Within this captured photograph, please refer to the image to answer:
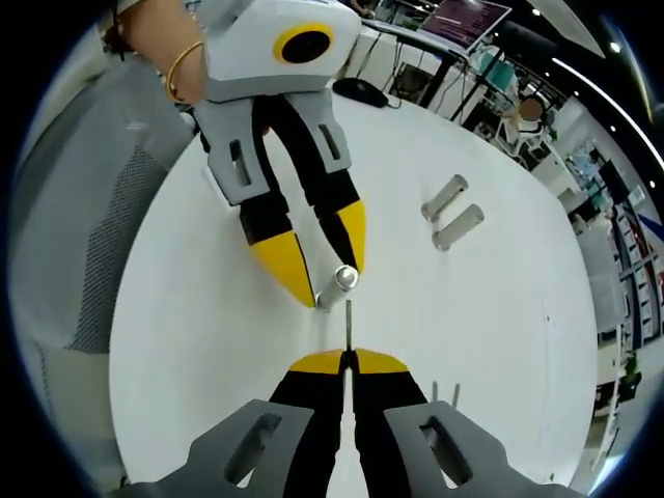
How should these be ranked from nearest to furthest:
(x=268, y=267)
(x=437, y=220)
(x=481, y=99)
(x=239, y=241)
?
(x=268, y=267) → (x=239, y=241) → (x=437, y=220) → (x=481, y=99)

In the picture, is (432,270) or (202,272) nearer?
(202,272)

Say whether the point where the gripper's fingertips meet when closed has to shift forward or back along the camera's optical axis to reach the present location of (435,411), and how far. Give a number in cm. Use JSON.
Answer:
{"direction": "back", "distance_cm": 7.5}

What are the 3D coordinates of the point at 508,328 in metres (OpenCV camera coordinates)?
(0.214, 0.096, 0.213)

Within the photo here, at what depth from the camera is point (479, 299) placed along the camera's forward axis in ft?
0.714

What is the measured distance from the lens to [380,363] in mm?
89

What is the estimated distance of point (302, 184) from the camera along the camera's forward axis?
0.135 m

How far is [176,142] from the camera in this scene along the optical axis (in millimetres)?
193

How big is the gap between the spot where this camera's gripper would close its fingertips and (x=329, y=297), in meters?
0.039

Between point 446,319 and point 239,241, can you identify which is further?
point 446,319

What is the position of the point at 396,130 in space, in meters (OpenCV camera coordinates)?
(0.091, -0.208, 0.322)

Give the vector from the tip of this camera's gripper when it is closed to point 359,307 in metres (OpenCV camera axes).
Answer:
(0.010, -0.017, 0.053)

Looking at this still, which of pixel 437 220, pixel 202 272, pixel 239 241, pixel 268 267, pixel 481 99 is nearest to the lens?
pixel 268 267

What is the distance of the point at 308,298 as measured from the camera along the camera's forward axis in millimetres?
118

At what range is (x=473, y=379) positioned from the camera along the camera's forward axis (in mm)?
173

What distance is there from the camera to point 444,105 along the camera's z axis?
1.457 metres

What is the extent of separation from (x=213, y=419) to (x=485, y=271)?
12.74 inches

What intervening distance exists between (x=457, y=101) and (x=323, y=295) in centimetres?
206.3

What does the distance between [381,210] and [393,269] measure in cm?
6.7

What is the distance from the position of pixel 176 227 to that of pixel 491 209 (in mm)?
432

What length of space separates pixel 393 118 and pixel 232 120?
0.344 meters

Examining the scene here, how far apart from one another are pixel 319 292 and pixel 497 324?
0.714 feet

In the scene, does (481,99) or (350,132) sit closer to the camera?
(350,132)

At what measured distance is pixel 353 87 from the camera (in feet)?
1.057

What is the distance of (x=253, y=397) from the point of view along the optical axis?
0.126m

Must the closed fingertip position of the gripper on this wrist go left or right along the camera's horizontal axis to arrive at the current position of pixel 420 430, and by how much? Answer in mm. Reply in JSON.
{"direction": "right", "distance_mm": 18}

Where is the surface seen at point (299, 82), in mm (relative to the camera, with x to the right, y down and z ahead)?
(-24, -94, 93)
